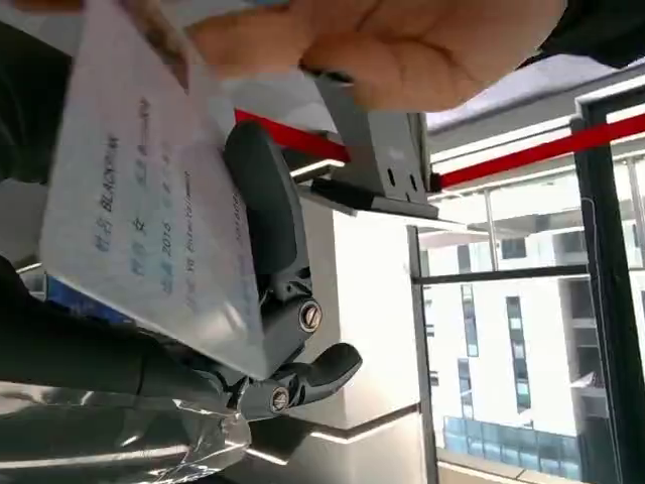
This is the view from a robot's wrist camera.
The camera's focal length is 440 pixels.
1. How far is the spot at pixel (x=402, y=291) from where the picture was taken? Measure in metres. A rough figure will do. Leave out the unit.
4.2
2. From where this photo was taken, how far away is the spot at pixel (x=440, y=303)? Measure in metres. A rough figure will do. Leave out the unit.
4.3
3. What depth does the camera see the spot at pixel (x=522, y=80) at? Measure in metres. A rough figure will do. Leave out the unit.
2.9
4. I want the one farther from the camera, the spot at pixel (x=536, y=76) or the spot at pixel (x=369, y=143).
spot at pixel (x=536, y=76)
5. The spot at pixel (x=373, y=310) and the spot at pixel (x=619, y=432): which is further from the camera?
spot at pixel (x=373, y=310)
